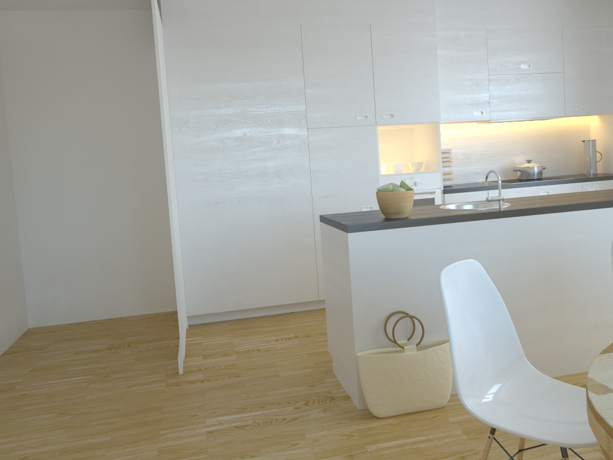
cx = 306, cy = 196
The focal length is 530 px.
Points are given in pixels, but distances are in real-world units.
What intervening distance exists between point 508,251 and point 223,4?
287 centimetres

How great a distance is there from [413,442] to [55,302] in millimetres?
3511

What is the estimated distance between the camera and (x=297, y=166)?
440 centimetres

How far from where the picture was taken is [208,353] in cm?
367

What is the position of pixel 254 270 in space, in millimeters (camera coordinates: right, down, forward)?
(-432, 610, 4375)

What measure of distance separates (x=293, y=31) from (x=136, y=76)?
4.82 feet

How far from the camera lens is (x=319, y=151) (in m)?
4.44

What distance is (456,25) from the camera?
191 inches

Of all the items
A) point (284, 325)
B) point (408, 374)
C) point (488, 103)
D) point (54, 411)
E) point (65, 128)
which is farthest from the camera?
point (488, 103)

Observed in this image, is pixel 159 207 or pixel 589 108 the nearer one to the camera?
pixel 159 207

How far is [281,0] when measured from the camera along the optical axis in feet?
14.1

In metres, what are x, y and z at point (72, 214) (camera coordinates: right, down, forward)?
(-2.04, 0.16, 4.63)

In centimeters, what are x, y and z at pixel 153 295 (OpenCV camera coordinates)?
(-139, 90, 481)

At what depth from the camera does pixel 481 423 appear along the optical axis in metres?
2.49

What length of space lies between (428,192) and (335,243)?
199 cm

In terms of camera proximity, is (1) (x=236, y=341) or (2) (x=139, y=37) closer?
(1) (x=236, y=341)

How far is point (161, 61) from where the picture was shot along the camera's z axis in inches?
138

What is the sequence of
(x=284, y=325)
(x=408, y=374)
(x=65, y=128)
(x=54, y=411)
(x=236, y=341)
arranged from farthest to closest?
(x=65, y=128) → (x=284, y=325) → (x=236, y=341) → (x=54, y=411) → (x=408, y=374)

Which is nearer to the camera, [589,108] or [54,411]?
[54,411]

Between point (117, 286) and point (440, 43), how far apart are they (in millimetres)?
3647

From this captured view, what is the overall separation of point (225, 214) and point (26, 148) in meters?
1.84

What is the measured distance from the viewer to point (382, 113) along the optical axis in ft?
14.9

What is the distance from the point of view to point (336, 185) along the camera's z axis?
176 inches
